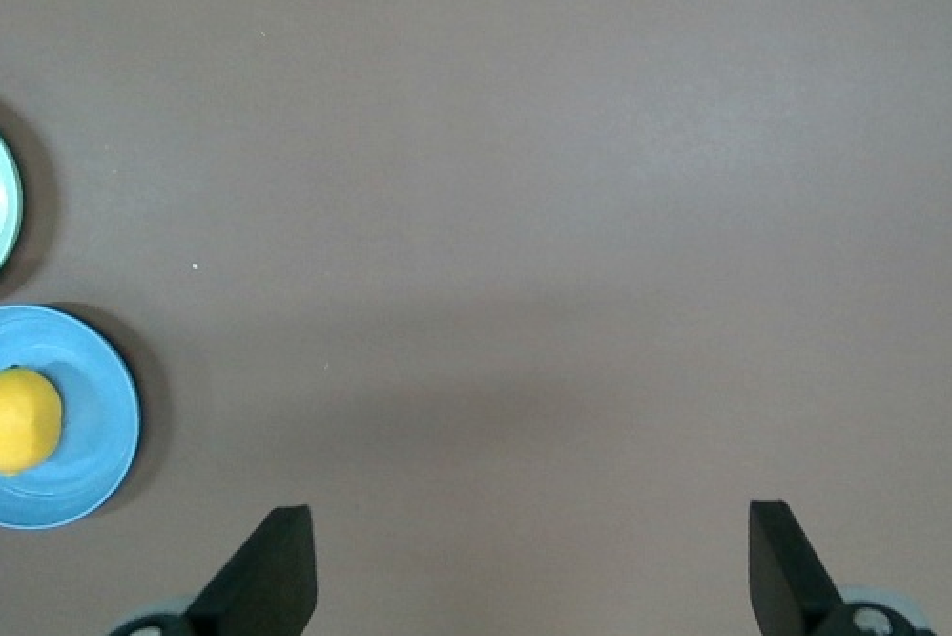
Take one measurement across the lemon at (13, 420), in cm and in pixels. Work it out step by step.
Real size ~ 8.6 cm
Opposite edges: (8, 474), (19, 370)
Size in the image = sqrt((19 - 8)**2 + (474 - 370)**2) = 105 px
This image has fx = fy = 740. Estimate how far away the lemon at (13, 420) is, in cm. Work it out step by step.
Depth = focal length * real size / size in the image = 740 * 8.6 / 105 = 60.6 cm
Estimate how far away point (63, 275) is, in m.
0.650
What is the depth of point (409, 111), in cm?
63.1
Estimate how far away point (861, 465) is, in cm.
64.3
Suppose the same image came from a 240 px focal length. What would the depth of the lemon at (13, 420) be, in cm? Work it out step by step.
Depth = focal length * real size / size in the image = 240 * 8.6 / 105 = 19.7 cm
